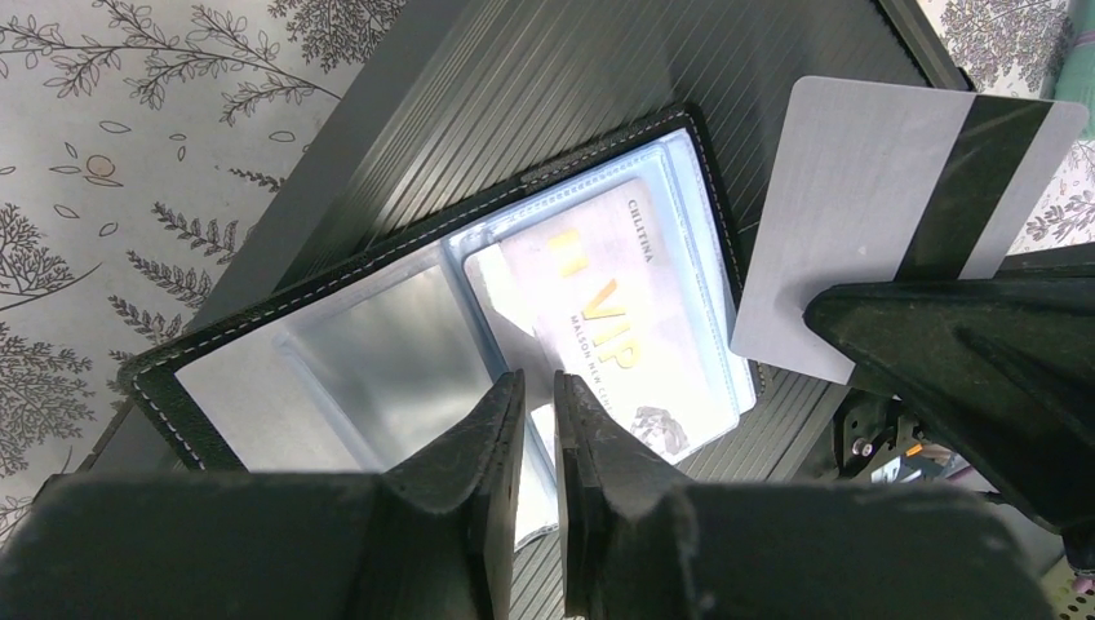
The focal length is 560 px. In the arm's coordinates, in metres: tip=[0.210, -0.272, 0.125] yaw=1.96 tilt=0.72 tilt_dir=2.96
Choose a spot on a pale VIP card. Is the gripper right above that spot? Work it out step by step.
Pale VIP card: pixel (583, 265)
Where the gripper would land: (540, 384)
Error right in the image ~ 0.012 m
Error up in the image ~ 0.032 m
Image right, in the arm's axes = (cos(yaw), sin(yaw)) = (cos(1.96), sin(1.96)) = (-0.379, 0.925)
Image up, in the arm's axes = (-sin(yaw), cos(yaw)) = (-0.925, -0.379)
Move = error right * image right + error up * image up = 0.012 * (-0.379, 0.925) + 0.032 * (-0.925, -0.379) = (-0.034, -0.001) m
Goal = tip + move = (0.210, -0.272) + (-0.034, -0.001) = (0.176, -0.273) m
Distance to move = sqrt((-0.034)**2 + (-0.001)**2) = 0.034 m
Lined up (within 0.02 m)? 0.034 >= 0.02, so no
